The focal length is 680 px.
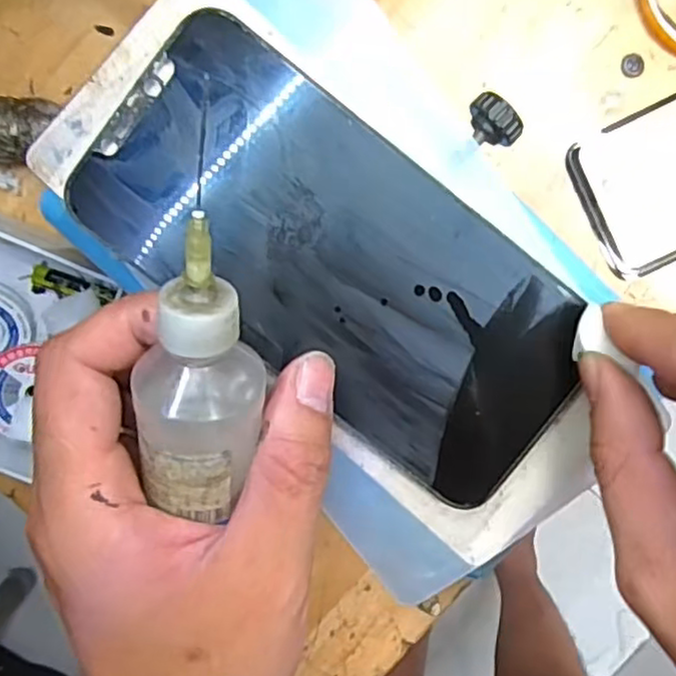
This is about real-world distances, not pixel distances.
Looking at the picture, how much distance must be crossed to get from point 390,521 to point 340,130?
12.3cm

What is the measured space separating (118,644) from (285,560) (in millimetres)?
46

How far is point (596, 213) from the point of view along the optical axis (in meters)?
0.33

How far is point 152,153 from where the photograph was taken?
0.20m

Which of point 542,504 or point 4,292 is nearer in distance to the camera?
point 542,504

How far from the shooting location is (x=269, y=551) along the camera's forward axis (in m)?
0.19

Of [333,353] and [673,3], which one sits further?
[673,3]

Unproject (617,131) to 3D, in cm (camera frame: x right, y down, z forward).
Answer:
(13.8, -10.2, 32.7)

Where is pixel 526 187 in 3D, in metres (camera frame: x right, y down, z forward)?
(0.093, -0.074, 0.331)

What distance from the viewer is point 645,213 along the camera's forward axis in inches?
13.01

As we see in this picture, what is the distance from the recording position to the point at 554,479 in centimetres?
21.6

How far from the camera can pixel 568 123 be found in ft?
1.07

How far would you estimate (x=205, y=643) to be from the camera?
18.2 centimetres

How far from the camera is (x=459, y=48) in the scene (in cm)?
32.1

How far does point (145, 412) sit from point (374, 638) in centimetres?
24.6

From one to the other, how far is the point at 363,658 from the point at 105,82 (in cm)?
31.2

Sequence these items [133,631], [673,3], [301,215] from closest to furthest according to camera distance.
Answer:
[133,631]
[301,215]
[673,3]

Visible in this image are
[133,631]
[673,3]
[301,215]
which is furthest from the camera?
[673,3]

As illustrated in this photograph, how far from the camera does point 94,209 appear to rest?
207 mm

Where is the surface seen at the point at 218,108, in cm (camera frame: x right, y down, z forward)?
(-3.4, -6.6, 19.8)

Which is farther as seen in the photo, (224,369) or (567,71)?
(567,71)

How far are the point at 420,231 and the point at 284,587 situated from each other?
107 mm

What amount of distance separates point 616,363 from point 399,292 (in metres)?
0.07
